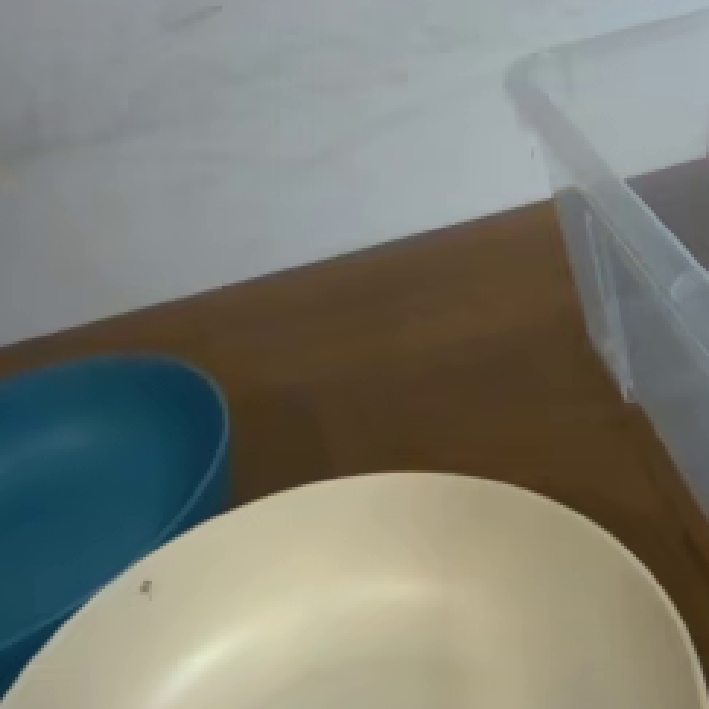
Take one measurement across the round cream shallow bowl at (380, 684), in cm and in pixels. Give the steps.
True span ≈ 19.5 cm
Opposite edges: (24, 671), (698, 671)
Span in pixels = 698 - 24 = 674 px
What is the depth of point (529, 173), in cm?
61.7
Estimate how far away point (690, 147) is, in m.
0.442
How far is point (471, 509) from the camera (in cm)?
31.5
